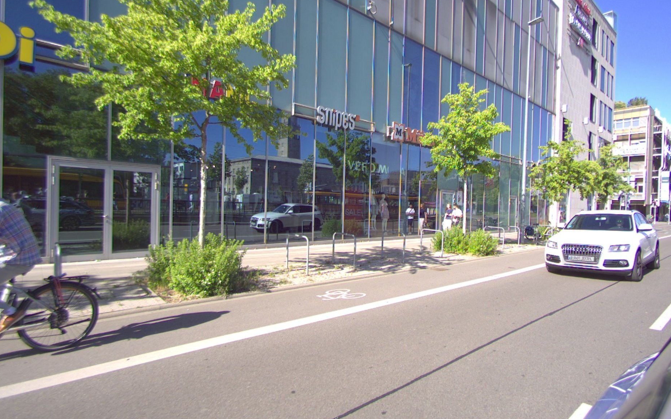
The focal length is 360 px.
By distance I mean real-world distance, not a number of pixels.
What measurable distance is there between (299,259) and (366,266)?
1.89 metres

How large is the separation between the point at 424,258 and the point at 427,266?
1.21m

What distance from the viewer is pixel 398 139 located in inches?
648

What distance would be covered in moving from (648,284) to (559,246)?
1.81 meters

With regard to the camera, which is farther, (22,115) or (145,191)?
(145,191)

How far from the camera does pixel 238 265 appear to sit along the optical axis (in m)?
7.81

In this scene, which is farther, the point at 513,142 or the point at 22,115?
the point at 513,142

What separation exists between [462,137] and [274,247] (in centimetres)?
794

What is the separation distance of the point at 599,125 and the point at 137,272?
4289 cm

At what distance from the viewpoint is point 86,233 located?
871 centimetres

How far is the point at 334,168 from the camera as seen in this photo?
60.6 feet

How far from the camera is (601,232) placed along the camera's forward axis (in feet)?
28.5

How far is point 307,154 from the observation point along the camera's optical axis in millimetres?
38450

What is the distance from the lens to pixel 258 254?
10.4m

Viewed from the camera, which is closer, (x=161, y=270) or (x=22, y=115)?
(x=161, y=270)

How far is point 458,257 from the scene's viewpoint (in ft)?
38.1

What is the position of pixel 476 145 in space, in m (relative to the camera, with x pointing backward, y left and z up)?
(-13.16, -5.16, 2.27)

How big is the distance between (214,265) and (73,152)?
5.23 meters

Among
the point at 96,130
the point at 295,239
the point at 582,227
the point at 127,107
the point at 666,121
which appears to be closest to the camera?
the point at 127,107

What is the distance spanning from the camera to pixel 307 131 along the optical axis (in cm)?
829

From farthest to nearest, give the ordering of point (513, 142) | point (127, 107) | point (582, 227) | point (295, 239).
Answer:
point (513, 142), point (295, 239), point (582, 227), point (127, 107)

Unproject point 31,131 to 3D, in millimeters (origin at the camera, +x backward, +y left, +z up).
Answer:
(-7985, 6802, 1676)

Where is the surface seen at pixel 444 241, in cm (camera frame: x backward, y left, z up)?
(-1355, -412, -116)
